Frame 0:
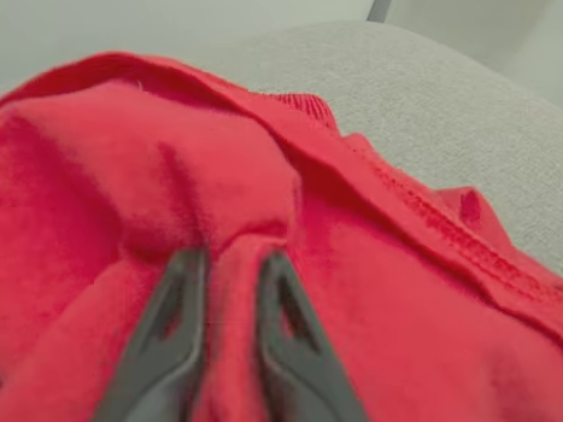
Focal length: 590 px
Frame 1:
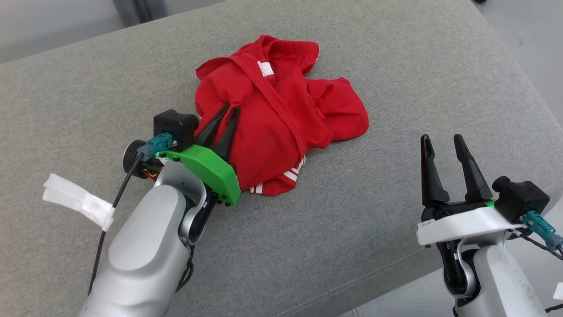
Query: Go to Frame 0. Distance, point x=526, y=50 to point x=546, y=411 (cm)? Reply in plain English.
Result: ~208.4 centimeters
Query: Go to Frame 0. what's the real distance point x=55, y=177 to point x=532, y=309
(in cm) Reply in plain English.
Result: About 9.9 centimeters apart.
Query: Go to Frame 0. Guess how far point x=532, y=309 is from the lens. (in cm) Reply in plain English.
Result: The camera is 12.6 centimeters from point x=532, y=309.
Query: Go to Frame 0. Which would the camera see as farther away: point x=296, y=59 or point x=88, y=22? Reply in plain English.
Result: It's point x=88, y=22.
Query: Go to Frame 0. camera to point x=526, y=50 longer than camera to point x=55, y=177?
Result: yes
